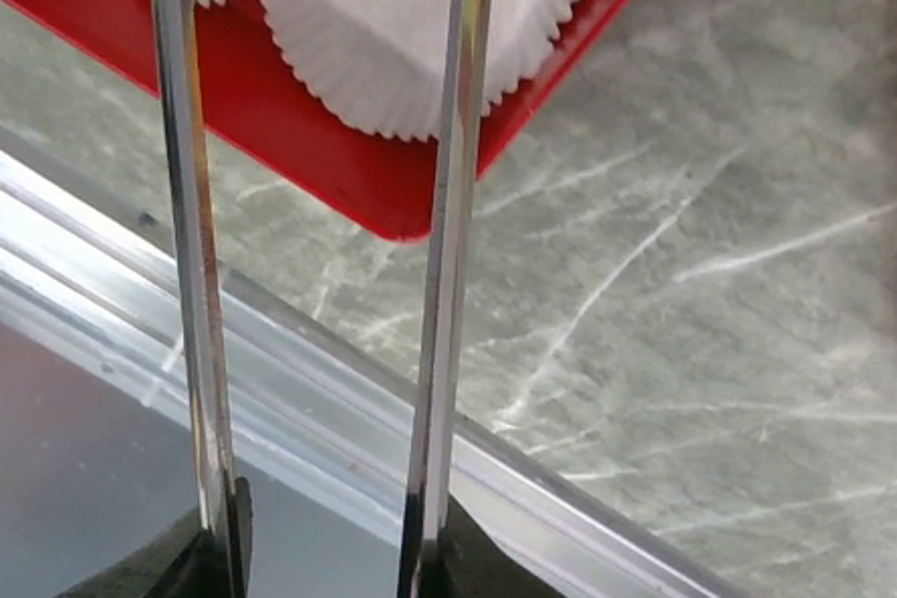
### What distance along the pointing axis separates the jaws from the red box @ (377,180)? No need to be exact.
Approx. 10 centimeters

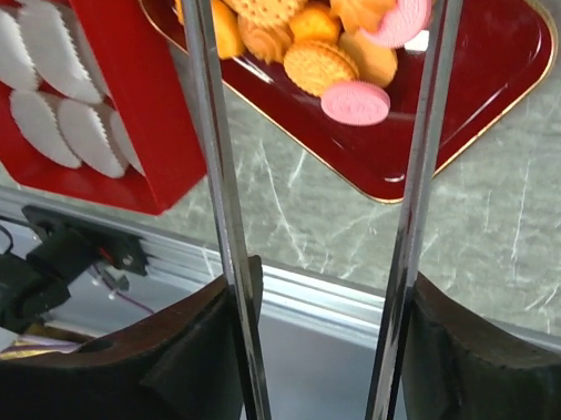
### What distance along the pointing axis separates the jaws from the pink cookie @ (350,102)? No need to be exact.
Approx. 15 centimeters

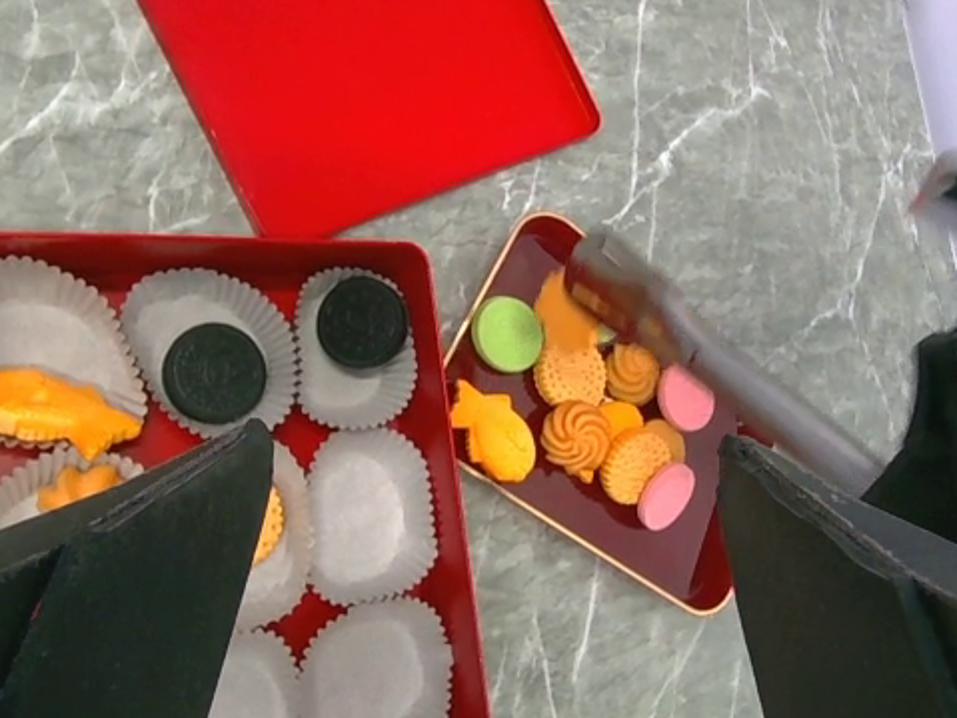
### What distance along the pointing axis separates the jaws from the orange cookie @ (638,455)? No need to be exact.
Approx. 17 centimeters

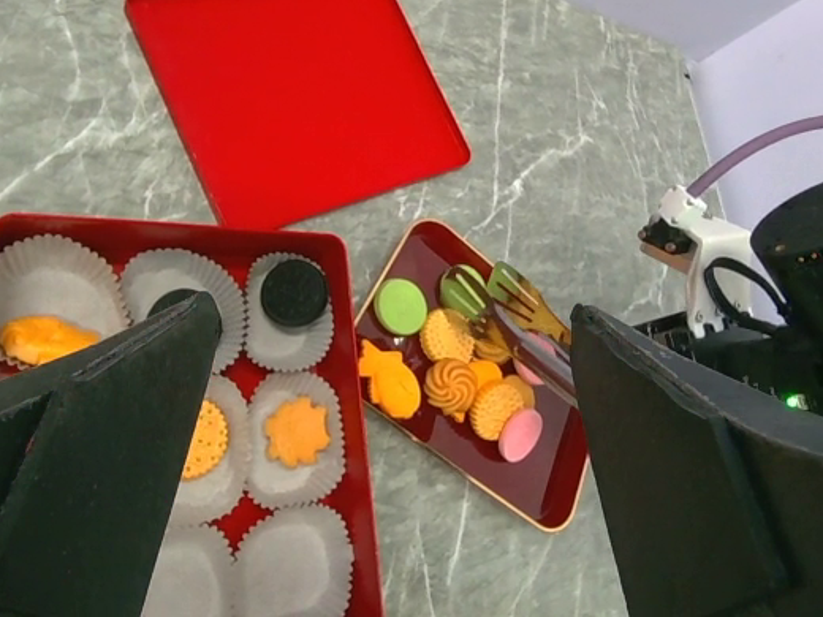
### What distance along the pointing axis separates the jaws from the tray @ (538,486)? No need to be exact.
Approx. 9 centimeters

